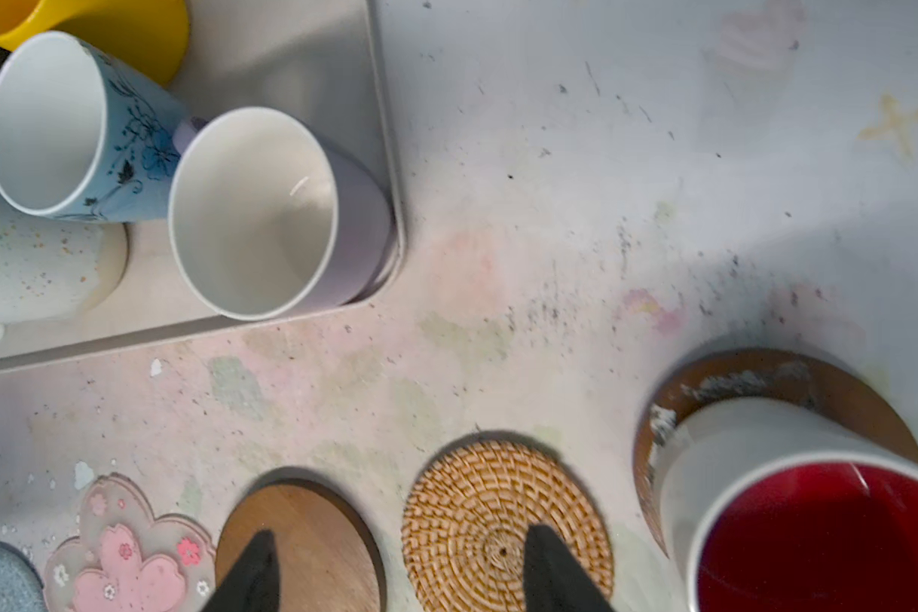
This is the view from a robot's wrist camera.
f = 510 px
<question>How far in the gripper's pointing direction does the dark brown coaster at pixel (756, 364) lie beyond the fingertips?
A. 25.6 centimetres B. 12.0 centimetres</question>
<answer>B</answer>
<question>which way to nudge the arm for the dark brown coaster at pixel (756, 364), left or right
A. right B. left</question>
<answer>A</answer>
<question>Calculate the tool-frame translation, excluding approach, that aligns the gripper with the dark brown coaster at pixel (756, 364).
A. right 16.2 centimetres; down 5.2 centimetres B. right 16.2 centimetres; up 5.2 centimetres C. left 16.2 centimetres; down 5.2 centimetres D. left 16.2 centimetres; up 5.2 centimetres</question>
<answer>A</answer>
